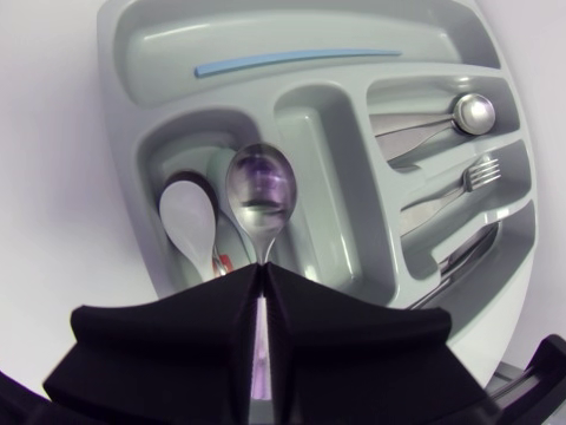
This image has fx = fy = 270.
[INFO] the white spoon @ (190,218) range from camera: 125 millimeters
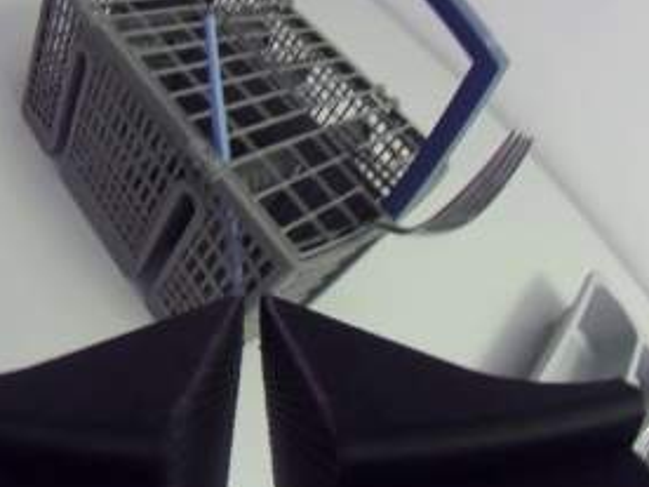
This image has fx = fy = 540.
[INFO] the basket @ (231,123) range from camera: 225 millimeters
